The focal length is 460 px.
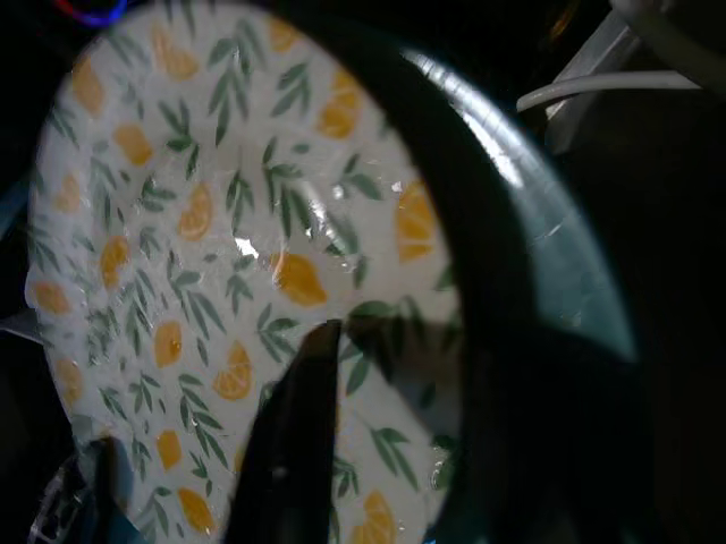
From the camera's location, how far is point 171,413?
0.169 m

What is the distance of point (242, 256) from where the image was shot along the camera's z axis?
135 mm

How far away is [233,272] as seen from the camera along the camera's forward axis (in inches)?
5.42

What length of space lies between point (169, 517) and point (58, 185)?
13.7 centimetres

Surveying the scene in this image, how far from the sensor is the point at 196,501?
0.568 ft

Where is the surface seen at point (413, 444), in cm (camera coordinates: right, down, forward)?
(1.3, 4.4, 11.1)

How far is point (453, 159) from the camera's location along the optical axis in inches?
4.31

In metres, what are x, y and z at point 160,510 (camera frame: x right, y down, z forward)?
(-0.081, 0.100, 0.186)

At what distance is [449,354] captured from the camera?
0.356 ft

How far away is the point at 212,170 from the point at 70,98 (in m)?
0.066

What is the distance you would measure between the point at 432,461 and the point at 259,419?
53 millimetres

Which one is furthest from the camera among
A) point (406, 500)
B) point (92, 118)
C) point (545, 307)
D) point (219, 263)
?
point (92, 118)

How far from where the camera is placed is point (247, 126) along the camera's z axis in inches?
5.17

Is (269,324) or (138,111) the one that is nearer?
(269,324)

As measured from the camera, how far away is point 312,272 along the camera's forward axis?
0.403 ft

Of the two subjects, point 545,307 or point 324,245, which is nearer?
point 545,307

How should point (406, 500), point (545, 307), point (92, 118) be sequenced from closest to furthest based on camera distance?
point (545, 307)
point (406, 500)
point (92, 118)

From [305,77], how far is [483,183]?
2.15 inches

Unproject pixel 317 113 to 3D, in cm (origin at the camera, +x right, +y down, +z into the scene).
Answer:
(-1.1, -3.8, 12.0)

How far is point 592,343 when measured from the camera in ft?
0.313

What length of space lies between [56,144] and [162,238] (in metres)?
0.055

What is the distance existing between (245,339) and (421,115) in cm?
8.2

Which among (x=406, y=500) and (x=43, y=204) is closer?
(x=406, y=500)
